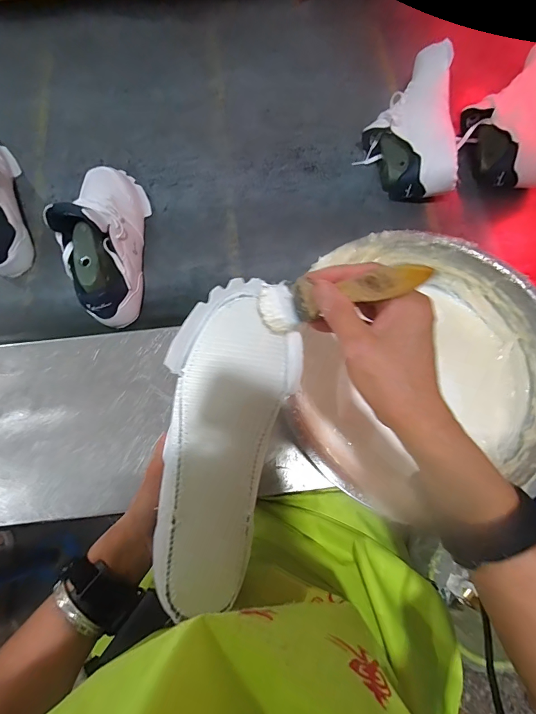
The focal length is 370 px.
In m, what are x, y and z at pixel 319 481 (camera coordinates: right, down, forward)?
(0.064, 0.157, 0.465)

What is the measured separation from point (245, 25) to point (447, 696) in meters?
1.109

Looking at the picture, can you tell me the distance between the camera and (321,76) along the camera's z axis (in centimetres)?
70.8

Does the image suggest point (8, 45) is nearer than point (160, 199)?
No

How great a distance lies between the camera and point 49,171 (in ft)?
2.144

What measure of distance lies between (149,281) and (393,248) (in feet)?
1.212

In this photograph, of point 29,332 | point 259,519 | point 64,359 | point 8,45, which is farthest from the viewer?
point 8,45

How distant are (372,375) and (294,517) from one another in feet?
0.963

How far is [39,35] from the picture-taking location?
73.4cm

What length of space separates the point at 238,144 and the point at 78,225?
32.8cm

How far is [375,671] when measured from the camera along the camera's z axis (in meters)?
0.211

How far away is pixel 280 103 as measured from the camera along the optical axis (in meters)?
0.686

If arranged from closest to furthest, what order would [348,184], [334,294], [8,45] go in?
1. [334,294]
2. [348,184]
3. [8,45]

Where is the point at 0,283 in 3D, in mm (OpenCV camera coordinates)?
(-428, -118, 591)

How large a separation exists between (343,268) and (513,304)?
315 mm

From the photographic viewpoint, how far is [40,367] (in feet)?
1.702

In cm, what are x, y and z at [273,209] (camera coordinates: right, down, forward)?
(0.9, -25.0, 62.5)

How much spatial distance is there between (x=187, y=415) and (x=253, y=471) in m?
0.076

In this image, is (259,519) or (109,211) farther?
(109,211)

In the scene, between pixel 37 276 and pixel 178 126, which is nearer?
pixel 37 276

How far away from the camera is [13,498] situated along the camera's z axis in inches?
18.37

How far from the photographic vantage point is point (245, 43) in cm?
73.1

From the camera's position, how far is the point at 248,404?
0.320 meters
